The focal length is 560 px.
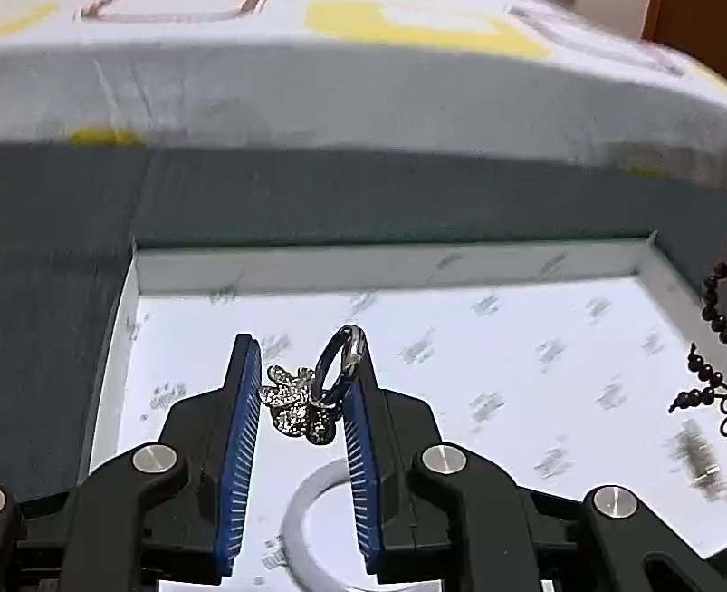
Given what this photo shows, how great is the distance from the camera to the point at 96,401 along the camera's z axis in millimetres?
204

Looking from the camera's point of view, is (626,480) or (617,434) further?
(617,434)

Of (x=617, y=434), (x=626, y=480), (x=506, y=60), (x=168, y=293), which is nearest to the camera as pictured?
(x=626, y=480)

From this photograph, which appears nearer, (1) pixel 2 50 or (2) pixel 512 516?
(2) pixel 512 516

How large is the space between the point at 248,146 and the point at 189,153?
0.191ft

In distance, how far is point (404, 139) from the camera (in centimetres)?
50.3

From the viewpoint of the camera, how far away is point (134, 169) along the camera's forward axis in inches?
16.66

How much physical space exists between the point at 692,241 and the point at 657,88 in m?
0.193

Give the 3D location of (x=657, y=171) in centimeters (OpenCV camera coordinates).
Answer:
(33.2, -12.6, 55.2)

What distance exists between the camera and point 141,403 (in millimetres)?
236

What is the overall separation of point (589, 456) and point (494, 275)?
0.413ft

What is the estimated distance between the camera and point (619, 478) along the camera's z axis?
0.775 feet

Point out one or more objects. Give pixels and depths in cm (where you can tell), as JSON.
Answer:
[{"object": "flower-shaped charm", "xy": [316, 397], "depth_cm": 11.6}, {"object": "white bangle", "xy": [310, 570]}, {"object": "shallow tray", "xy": [121, 338], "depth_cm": 24.3}]

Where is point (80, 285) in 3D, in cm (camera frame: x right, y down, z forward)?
(-16.0, -0.3, 29.0)

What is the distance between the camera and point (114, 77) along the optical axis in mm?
451

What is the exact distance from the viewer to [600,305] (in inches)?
12.95

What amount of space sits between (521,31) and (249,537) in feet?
2.023

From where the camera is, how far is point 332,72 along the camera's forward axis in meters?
0.473
